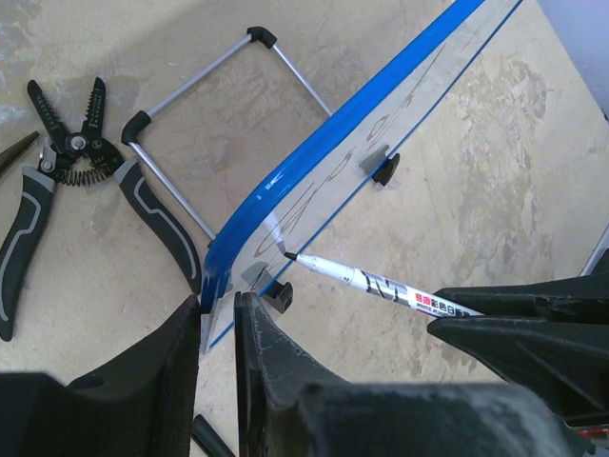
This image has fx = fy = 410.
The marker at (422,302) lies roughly 11.1cm from the fingertips.
